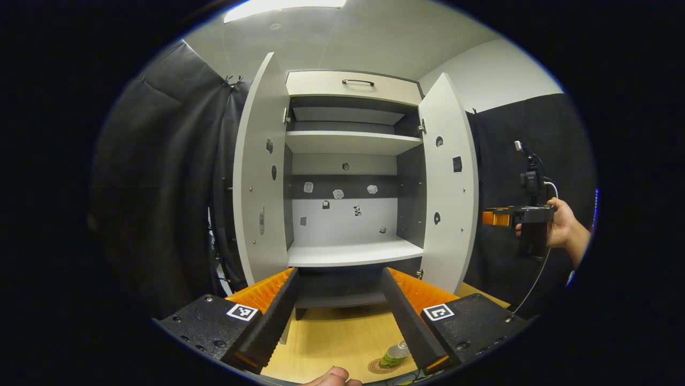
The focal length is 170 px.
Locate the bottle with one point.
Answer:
(395, 354)

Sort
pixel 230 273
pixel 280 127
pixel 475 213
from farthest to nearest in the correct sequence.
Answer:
1. pixel 230 273
2. pixel 280 127
3. pixel 475 213

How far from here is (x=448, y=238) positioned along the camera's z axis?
0.383 m

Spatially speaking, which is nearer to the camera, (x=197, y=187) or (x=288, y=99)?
(x=288, y=99)

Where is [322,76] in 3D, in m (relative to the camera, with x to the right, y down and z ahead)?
(-0.067, -0.471, 0.460)

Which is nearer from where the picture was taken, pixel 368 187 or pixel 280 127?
pixel 280 127

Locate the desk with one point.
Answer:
(332, 338)

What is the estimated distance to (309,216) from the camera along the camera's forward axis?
0.726m

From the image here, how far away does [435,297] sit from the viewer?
3.29 inches

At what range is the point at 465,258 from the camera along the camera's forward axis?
0.301 m

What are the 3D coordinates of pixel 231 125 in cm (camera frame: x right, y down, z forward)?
(-59.0, -42.4, 71.3)

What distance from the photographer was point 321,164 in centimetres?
74.2

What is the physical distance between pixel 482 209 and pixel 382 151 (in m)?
0.934

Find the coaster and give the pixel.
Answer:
(377,368)

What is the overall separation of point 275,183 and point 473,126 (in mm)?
1393

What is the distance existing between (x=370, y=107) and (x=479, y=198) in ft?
3.485

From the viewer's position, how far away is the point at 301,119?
0.688 m

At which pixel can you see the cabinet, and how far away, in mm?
[351,177], 753 mm

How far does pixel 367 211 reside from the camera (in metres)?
0.754

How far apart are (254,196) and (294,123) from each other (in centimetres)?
49.4

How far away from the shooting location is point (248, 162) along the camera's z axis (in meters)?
0.230
